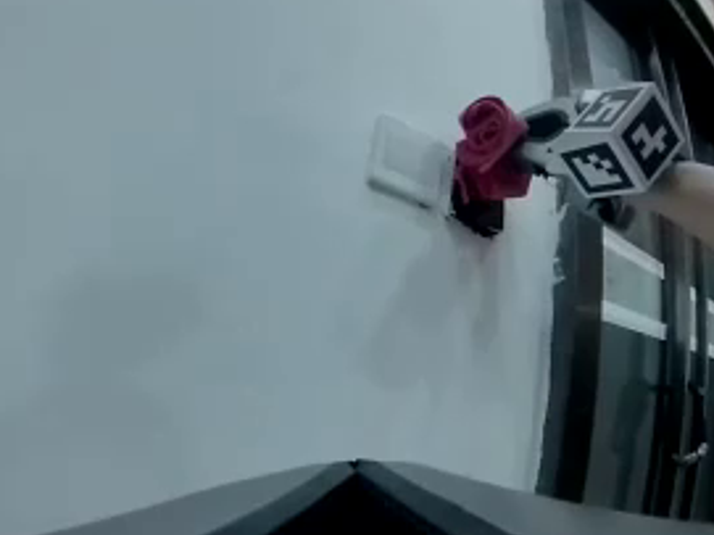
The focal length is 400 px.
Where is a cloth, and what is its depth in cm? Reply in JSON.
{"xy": [488, 175], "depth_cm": 41.6}
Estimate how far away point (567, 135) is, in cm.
30.8
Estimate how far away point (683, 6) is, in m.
1.446
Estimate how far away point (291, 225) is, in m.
0.341
